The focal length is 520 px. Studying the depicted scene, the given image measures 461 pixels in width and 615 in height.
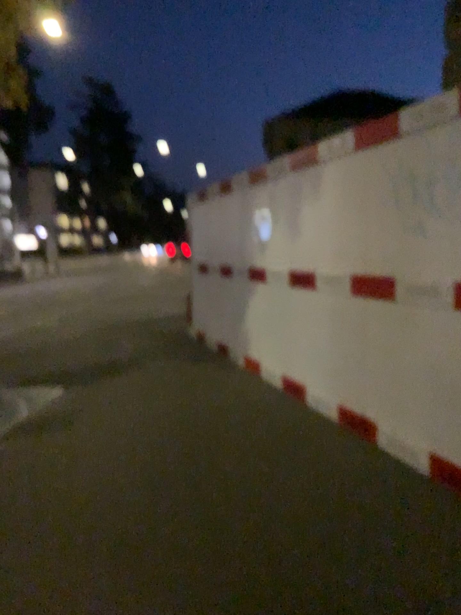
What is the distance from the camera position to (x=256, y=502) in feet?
9.03

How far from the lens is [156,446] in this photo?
3.56m

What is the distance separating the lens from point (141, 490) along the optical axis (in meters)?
2.91

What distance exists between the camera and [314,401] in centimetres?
428

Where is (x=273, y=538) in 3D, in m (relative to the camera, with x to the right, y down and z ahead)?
(0.20, 1.09, 2.41)

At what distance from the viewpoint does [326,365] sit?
161 inches

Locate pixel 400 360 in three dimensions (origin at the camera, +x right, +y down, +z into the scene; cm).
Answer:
(105, 37, 321)

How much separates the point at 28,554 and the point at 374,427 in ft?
7.27

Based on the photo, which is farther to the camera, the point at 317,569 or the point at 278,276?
the point at 278,276

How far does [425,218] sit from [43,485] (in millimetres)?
2648

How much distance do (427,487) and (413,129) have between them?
2.03 metres

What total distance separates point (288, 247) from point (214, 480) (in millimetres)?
2319

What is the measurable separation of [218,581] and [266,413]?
224 centimetres

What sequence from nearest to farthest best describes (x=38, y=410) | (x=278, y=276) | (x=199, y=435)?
(x=199, y=435) → (x=38, y=410) → (x=278, y=276)

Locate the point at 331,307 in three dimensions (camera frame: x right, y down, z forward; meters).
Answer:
(0.77, 0.05, 3.98)

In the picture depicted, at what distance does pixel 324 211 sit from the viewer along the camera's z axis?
404 cm

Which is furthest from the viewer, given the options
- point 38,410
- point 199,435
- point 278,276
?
point 278,276

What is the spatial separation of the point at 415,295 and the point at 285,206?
1.93 m

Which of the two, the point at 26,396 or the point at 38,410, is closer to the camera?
the point at 38,410

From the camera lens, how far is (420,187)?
118 inches

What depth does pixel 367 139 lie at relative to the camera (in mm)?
3441

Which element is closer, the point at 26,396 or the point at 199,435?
the point at 199,435

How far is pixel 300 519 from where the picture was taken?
2.58 meters
